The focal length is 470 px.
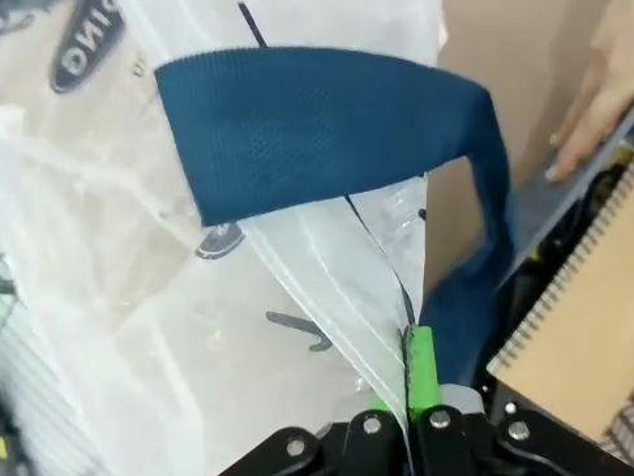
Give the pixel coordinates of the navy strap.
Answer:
[316, 131]

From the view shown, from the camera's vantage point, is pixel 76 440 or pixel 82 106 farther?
pixel 76 440

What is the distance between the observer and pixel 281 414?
41.9cm

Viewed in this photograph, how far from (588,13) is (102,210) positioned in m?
0.46

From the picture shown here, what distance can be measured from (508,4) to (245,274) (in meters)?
0.31

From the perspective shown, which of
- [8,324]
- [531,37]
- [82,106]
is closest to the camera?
[531,37]

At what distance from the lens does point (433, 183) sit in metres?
0.36

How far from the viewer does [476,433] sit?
9.8cm

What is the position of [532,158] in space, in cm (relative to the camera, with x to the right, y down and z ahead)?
(17.1, -6.4, 34.6)

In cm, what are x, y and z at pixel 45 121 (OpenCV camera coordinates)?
(-26.5, -11.2, 39.8)

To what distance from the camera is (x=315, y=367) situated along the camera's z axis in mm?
405

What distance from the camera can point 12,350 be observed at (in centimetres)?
63.6

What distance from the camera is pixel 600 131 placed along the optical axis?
239mm

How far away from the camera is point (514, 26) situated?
33.0cm

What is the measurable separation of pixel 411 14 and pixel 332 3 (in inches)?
2.50

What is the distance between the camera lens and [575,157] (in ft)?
0.85

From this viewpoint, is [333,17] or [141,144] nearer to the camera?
[333,17]

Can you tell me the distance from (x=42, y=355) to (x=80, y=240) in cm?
33.9
